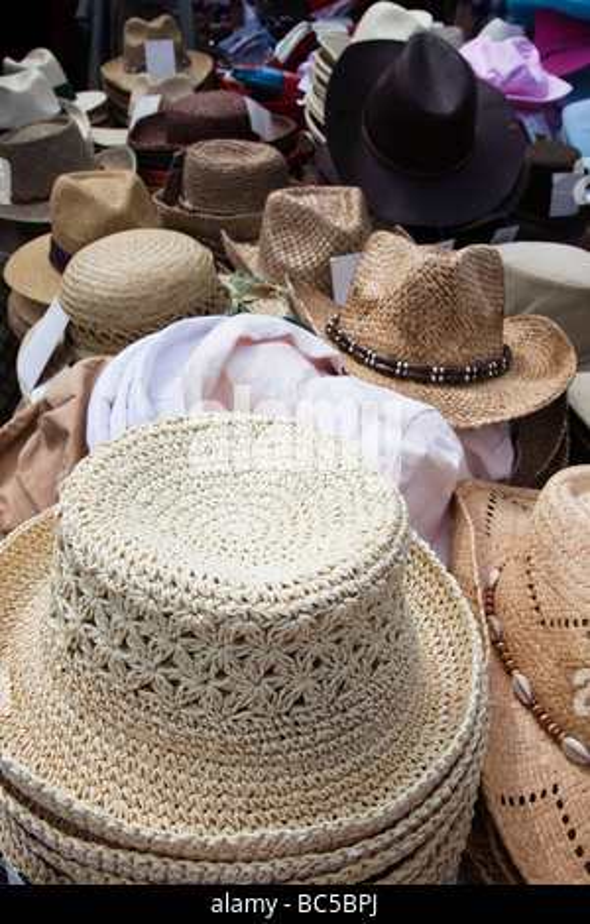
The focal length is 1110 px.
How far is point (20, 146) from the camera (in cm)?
152.8
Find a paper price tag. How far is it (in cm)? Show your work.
Position in the image: (42, 345)
Edges: (24, 384), (59, 305)
Size in pixels = √((59 - 24)² + (384 - 305)²) = 86 px
True size ≈ 8.8 cm
Distance from the camera = focal length × true size / size in pixels = 1110 × 8.8 / 86 = 113.6 cm
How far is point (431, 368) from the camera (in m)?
1.086
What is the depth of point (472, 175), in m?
1.451
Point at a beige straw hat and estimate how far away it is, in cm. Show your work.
Position in the image: (441, 333)
Edges: (294, 280), (567, 386)
Size in pixels = √((567 - 294)² + (386 - 280)²) = 293 px
True size ≈ 29.0 cm
Distance from the camera = focal length × true size / size in pixels = 1110 × 29.0 / 293 = 109.9 cm
